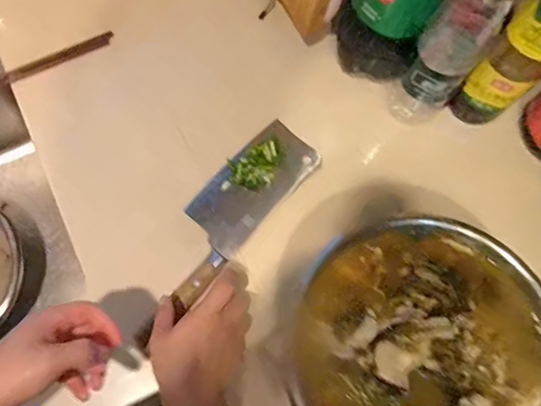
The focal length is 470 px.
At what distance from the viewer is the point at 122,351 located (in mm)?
492

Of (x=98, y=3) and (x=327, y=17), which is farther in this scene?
(x=98, y=3)

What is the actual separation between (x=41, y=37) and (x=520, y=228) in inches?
28.71

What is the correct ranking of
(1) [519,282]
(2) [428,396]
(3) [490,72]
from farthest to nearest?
1. (3) [490,72]
2. (1) [519,282]
3. (2) [428,396]

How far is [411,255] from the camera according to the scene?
46.5 cm

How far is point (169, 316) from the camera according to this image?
1.464ft

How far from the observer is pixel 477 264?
0.460 meters

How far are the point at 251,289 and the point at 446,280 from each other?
20.6 centimetres

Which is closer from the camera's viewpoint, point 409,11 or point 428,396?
point 428,396

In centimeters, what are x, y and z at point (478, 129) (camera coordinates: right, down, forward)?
(27.5, -9.8, 64.9)

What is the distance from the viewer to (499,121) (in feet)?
2.091

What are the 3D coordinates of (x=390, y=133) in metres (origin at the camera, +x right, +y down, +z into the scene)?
(0.169, -0.099, 0.689)

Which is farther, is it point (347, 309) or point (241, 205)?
point (241, 205)

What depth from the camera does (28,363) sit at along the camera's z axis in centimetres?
31.7

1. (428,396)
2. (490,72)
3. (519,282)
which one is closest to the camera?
(428,396)

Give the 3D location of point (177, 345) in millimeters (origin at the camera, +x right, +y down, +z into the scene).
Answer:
(-84, 128, 415)

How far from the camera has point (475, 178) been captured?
0.666 metres

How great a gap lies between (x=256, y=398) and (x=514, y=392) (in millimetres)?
986

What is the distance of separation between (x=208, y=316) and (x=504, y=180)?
44.9 centimetres

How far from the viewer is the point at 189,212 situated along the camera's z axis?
539mm

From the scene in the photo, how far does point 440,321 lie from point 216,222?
25.5 cm

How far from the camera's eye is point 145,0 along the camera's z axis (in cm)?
73.6

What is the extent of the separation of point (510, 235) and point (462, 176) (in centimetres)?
9.9
